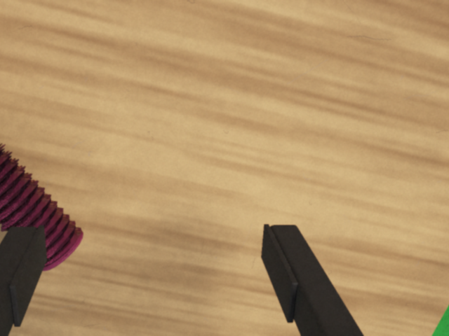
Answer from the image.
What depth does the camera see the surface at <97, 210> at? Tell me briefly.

About 18.5 centimetres.

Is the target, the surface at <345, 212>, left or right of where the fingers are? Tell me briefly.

Going by the photo, right.

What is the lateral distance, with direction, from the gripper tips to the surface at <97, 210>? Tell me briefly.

Best guess: 2.3 centimetres to the left.

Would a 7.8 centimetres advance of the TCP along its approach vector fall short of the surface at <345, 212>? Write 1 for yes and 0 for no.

0

